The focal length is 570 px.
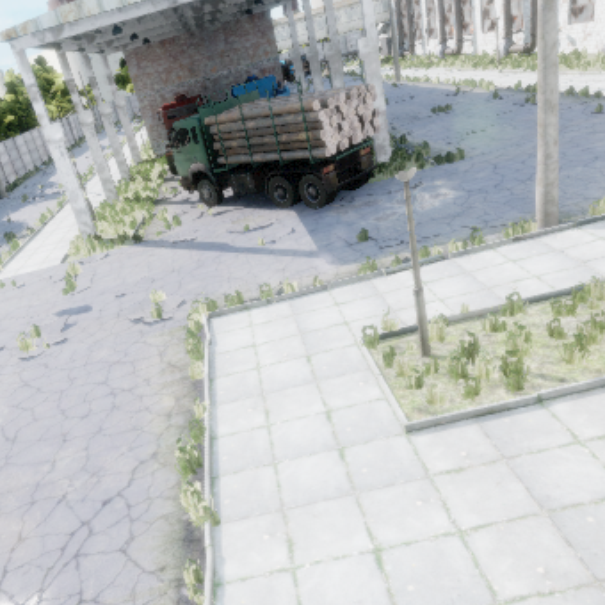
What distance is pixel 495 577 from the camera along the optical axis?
6.19 meters

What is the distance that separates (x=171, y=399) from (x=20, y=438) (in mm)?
3086

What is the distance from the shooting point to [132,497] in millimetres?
8299

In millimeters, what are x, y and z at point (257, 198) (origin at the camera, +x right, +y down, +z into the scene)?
(-2060, -4348, 24425)

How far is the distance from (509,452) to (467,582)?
222cm

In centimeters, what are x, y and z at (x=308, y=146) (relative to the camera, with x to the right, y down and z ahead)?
(8, -509, 1941)

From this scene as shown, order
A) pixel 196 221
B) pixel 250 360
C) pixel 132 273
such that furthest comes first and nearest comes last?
pixel 196 221 → pixel 132 273 → pixel 250 360

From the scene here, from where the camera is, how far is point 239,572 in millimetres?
6725

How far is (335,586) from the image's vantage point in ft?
20.9

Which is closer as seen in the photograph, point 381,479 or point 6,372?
point 381,479

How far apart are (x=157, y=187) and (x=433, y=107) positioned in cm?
1589

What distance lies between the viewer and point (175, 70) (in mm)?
41025

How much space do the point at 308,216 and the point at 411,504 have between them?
14.2m

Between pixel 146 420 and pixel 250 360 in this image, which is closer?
pixel 146 420

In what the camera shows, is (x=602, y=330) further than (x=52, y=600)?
Yes

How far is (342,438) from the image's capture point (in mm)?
8760

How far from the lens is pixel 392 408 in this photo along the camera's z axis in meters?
9.25

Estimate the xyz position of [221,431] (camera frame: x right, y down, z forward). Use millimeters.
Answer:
(-1414, 2213, 9477)

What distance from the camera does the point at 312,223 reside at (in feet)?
63.7

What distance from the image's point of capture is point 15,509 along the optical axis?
848 cm

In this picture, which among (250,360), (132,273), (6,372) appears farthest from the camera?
(132,273)

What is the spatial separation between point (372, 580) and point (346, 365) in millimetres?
4772

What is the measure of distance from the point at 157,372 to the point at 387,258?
6633mm
